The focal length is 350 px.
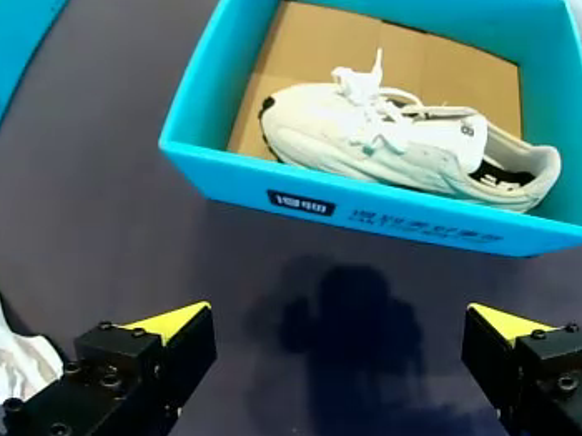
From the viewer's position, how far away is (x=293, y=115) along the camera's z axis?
12.31 inches

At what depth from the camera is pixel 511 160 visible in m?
0.301

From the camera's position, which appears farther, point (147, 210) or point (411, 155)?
point (147, 210)

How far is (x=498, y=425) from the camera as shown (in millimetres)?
310

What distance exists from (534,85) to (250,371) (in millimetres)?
481

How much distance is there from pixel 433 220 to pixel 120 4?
547mm

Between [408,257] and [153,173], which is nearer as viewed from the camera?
[408,257]

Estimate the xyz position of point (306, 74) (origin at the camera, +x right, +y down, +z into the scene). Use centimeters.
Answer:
(1.6, -17.0, 39.0)

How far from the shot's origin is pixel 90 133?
0.393 m

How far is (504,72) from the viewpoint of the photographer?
0.386m

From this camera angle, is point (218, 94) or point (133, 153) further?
point (133, 153)

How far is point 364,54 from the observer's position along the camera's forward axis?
0.394 meters

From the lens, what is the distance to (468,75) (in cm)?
38.6

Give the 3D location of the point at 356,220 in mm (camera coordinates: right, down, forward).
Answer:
(59, 3, 311)

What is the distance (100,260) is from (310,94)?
0.296 m

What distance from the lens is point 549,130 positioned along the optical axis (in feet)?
1.018

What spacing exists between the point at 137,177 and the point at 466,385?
17.27 inches
